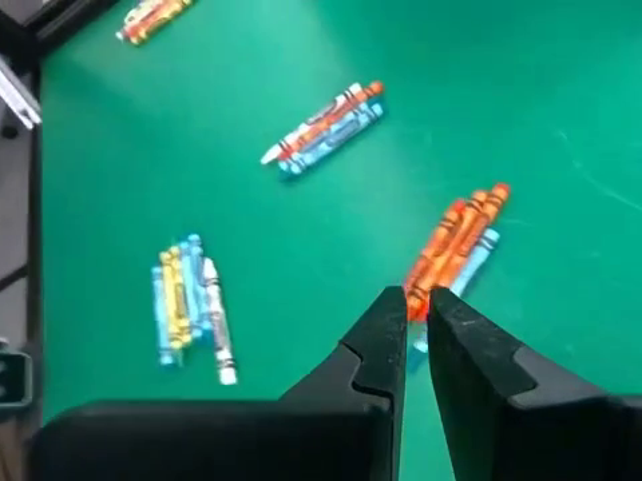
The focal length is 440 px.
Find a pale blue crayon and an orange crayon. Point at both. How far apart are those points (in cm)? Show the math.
Pale blue crayon: pixel (166, 353), depth: about 30.1 cm
Orange crayon: pixel (446, 229), depth: about 25.3 cm
Offset across the image: about 20.6 cm
Depth offset = 30.1 - 25.3 = 4.8 cm
Total distance = sqrt(offset across the image^2 + depth offset^2) = sqrt(20.6^2 + 4.8^2) = 21.2 cm
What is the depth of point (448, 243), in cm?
24.8
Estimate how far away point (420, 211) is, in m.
0.27
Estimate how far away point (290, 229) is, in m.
0.30
